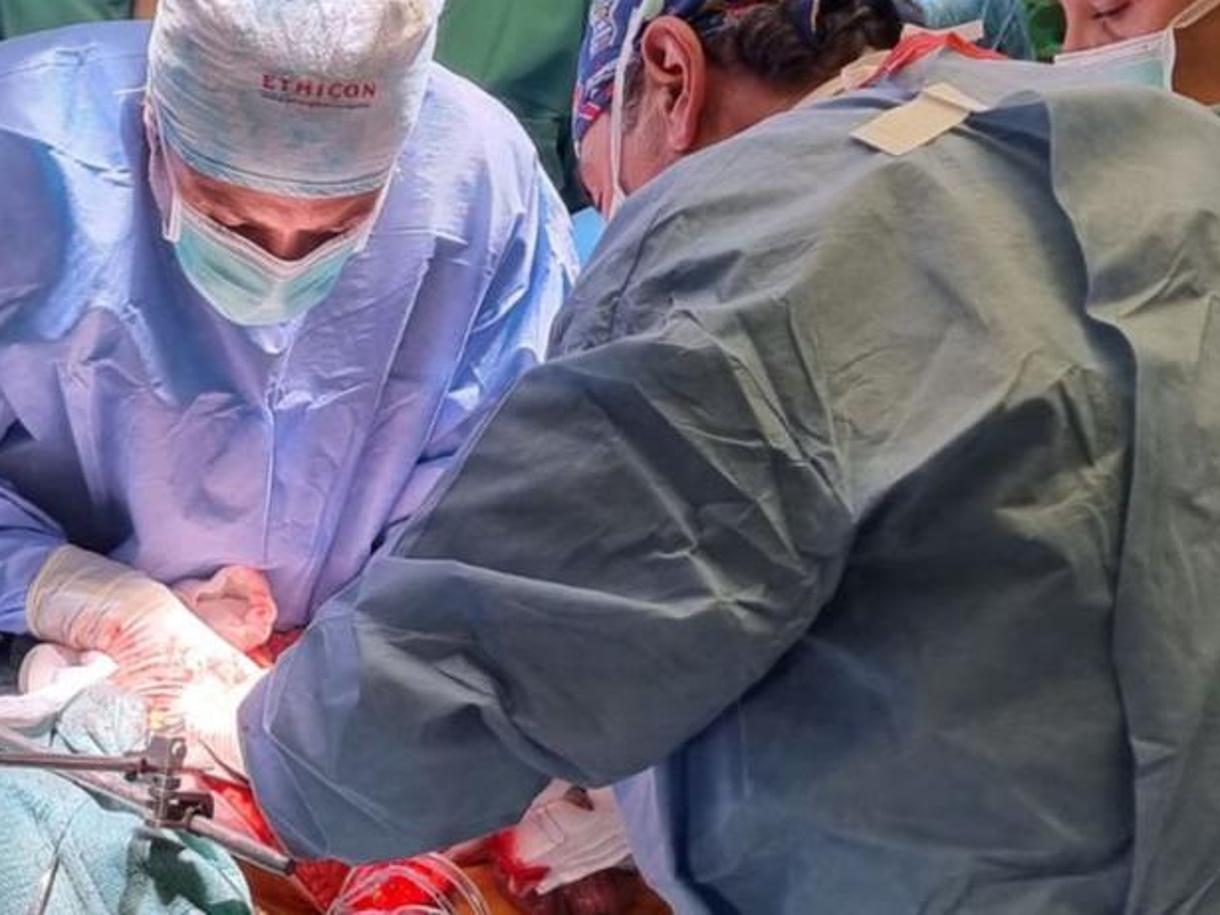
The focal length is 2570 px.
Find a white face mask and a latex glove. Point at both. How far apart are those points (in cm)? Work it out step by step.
White face mask: at (248, 262), depth ≈ 180.9 cm
Latex glove: at (129, 624), depth ≈ 185.1 cm
Offset across the image ≈ 27.4 cm
Depth offset = 185.1 - 180.9 = 4.2 cm
Total distance = √(offset across the image² + depth offset²) = √(27.4² + 4.2²) = 27.7 cm
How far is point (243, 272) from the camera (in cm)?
181.6
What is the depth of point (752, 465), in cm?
126.3
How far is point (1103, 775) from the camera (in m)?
1.303
